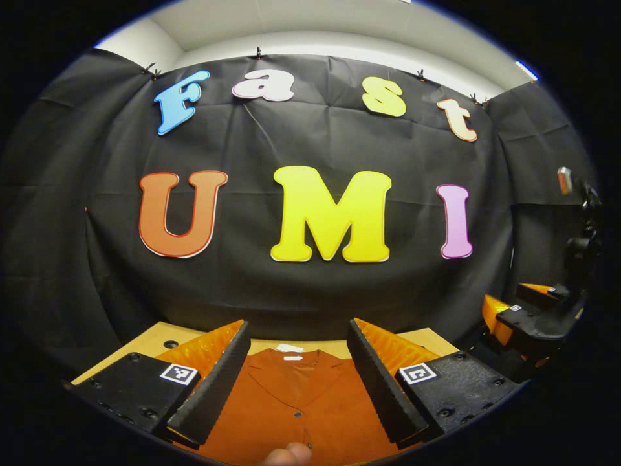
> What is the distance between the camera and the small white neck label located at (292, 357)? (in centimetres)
Its depth is about 51.8 cm.
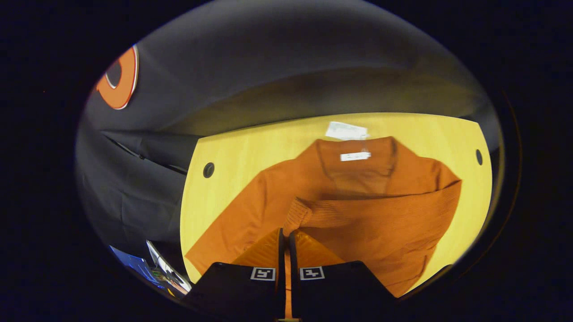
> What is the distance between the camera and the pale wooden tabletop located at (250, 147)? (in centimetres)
Its depth is about 37.0 cm.
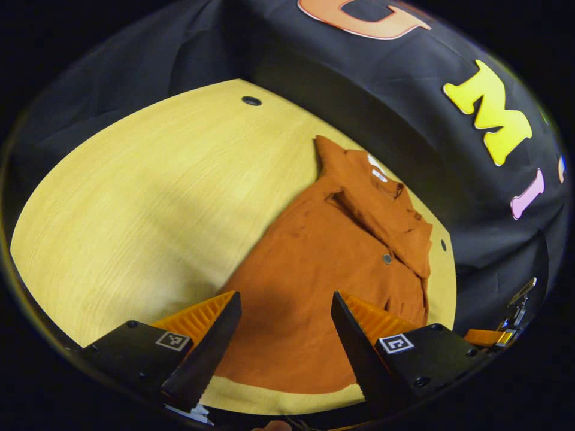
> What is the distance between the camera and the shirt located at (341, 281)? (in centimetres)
Its depth is about 24.4 cm.
